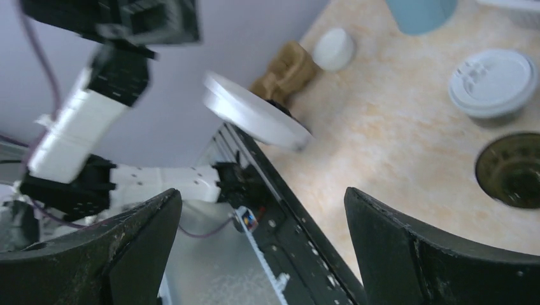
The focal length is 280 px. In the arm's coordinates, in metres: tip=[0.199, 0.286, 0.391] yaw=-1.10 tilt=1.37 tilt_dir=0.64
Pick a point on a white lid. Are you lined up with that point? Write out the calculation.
White lid: at (493, 82)
Going straight down, the gripper lands at: (426, 250)
Gap right in the picture ≈ 0.140 m
Gap up in the picture ≈ 0.178 m
Picture right, in the arm's axes = (cos(yaw), sin(yaw)) = (cos(-1.10), sin(-1.10)) = (0.454, -0.891)
Picture up, in the arm's axes = (-sin(yaw), cos(yaw)) = (0.891, 0.454)
Move = gap right * picture right + gap up * picture up = 0.140 * (0.454, -0.891) + 0.178 * (0.891, 0.454) = (0.222, -0.044) m
Goal = tip + move = (0.199, 0.286) + (0.222, -0.044) = (0.421, 0.242) m
Length of the move = sqrt(0.222^2 + (-0.044)^2) = 0.226 m
Lined up (within 0.02 m)? 0.226 >= 0.02, so no
